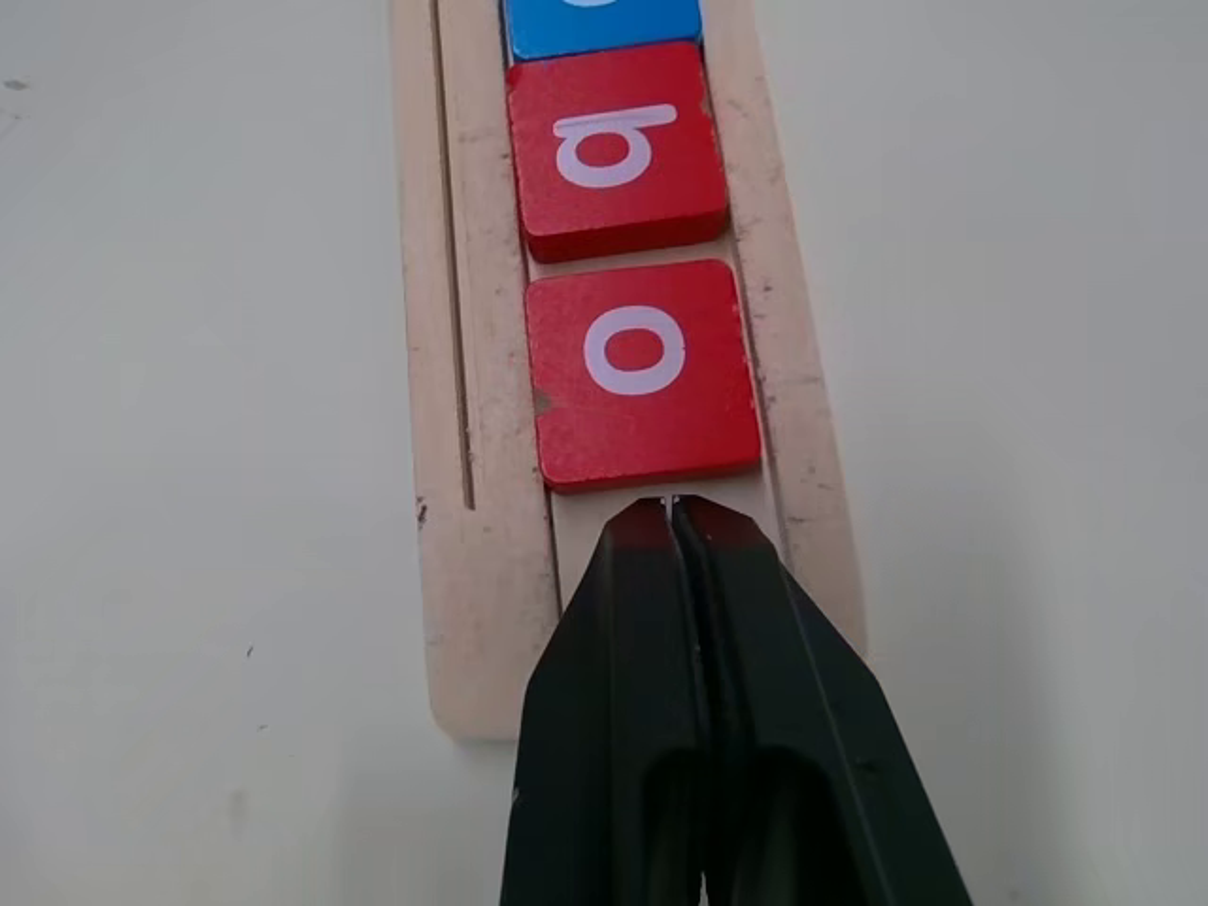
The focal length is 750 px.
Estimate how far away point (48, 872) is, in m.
0.12
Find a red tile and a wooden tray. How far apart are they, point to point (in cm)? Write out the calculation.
Red tile: at (614, 140), depth ~ 11.1 cm
Wooden tray: at (504, 546), depth ~ 10.3 cm
Offset across the image ~ 6.2 cm
Depth offset = 11.1 - 10.3 = 0.8 cm
Straight-line distance = sqrt(offset across the image**2 + depth offset**2) = sqrt(6.2**2 + 0.8**2) = 6.3 cm
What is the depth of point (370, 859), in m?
0.12
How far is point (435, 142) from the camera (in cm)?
11.8
